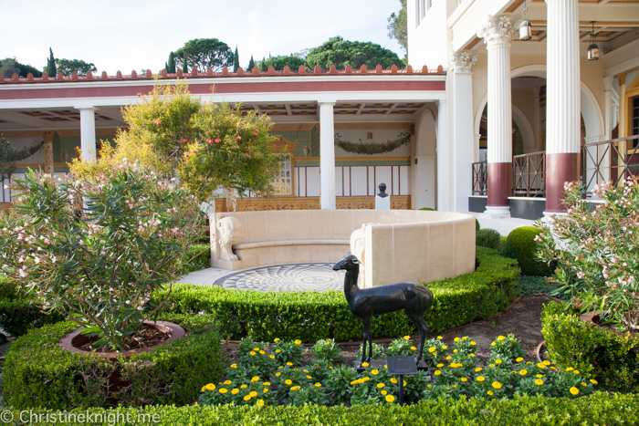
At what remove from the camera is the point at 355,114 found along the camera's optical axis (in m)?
18.7

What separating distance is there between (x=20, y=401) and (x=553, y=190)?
9255 millimetres

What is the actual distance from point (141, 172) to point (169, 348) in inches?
56.3

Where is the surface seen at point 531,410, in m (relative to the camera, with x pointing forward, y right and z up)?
(2.55, 1.31, -1.22)

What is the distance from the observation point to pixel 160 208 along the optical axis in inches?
137

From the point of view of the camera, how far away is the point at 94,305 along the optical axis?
136 inches

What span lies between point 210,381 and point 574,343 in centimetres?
310

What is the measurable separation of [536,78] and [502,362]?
16.2m

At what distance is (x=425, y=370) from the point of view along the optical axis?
366 cm

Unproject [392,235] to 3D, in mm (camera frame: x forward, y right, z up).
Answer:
(5391, 955, -297)

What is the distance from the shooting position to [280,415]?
253cm

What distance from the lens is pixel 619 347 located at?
340 centimetres

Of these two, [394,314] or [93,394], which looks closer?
[93,394]

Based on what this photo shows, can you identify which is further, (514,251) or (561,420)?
(514,251)

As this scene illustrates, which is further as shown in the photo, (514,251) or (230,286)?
(514,251)

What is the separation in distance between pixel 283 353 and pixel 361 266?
2.17 meters

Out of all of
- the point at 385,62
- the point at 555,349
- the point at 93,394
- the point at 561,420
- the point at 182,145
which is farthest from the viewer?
the point at 385,62

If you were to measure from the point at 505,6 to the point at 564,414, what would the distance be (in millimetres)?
10650

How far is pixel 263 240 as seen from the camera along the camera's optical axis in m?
9.35

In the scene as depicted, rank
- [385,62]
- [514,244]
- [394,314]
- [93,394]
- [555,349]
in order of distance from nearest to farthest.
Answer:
[93,394], [555,349], [394,314], [514,244], [385,62]

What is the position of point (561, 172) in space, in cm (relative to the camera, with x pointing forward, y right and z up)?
(862, 503, 83)

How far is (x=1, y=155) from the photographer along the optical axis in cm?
1745

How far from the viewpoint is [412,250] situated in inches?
220
